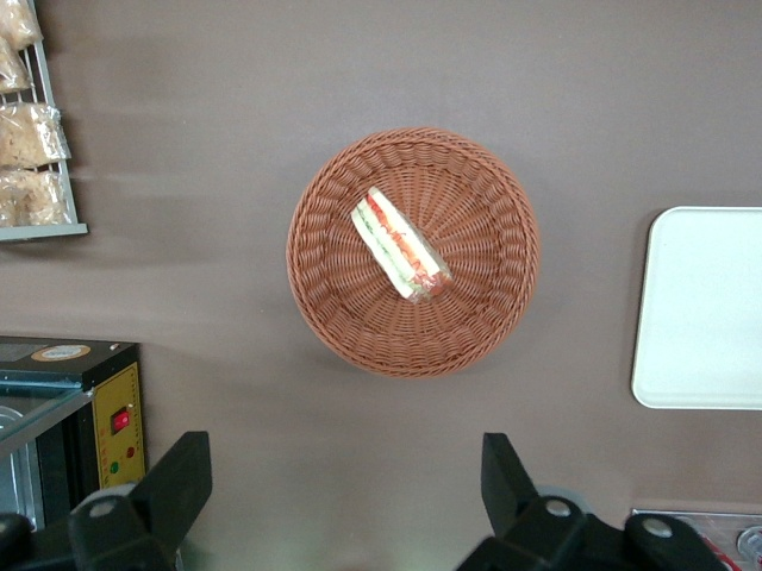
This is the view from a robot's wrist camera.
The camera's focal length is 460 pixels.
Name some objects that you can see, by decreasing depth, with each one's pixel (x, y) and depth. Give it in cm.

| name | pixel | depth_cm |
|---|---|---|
| white tray | [699, 338] | 60.0 |
| brown wicker basket | [467, 202] | 56.4 |
| bagged bread | [38, 196] | 55.2 |
| gray wire rack | [33, 56] | 54.9 |
| bagged bread | [31, 135] | 53.2 |
| wrapped sandwich | [413, 268] | 47.1 |

